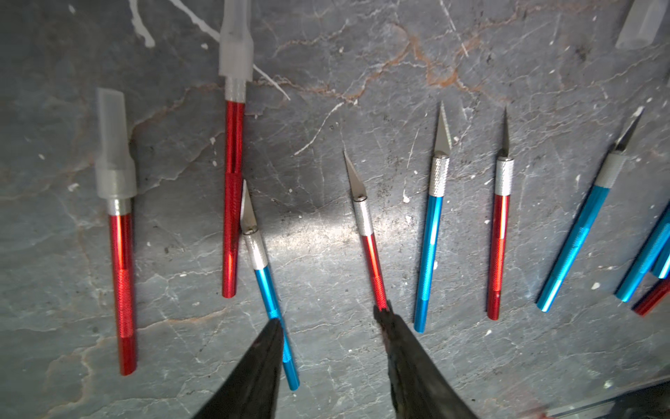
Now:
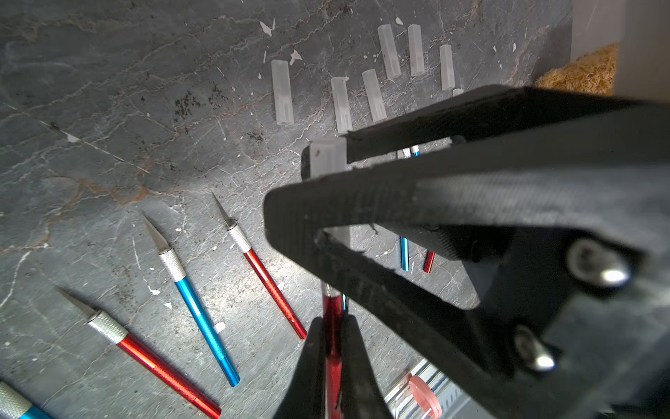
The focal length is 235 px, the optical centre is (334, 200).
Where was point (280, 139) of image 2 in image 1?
[601, 67]
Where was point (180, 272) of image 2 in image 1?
[442, 188]
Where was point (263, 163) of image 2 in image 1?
[568, 93]
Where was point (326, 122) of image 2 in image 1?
[661, 64]
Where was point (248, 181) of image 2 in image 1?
[542, 110]
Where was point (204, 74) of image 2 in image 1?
out of view
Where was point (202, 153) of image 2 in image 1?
[523, 52]
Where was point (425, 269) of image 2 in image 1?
[637, 309]
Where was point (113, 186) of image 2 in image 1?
[433, 58]
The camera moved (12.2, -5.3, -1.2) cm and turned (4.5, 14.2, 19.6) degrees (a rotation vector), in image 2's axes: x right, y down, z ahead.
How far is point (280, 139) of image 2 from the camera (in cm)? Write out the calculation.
Same point in image 1: (601, 67)
Lens distortion: small, but non-square pixels can throw off triangulation
Depth ≈ 17.5 cm
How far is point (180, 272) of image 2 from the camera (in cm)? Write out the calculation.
Same point in image 1: (442, 188)
Lens distortion: small
Without the rotation = (442, 188) rotated by (-4.5, -14.2, -19.6) degrees = (372, 183)
Parallax in x = 372 − 180 = 192 px
Pixels from centre = 372 − 334 = 38 px
Depth = (focal length × move right − pixels from centre × move ahead) / parallax = (235 × 12.2 − 38 × (-1.2)) / 192 = (2867 − (-45.6)) / 192 = 2912.6 / 192 = 15.2 cm
